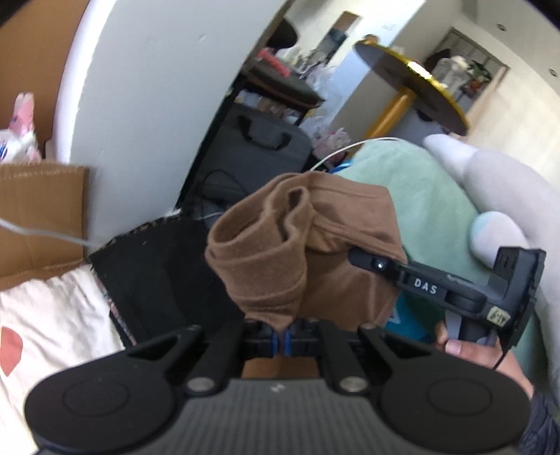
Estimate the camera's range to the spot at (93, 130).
approx. 253 millimeters
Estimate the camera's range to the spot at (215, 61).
approx. 297 millimeters
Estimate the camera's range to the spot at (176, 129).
approx. 355 millimeters
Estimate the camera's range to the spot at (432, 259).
approx. 318 millimeters
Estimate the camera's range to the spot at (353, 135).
approx. 2112 millimeters
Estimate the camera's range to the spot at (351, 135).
approx. 2092 millimeters
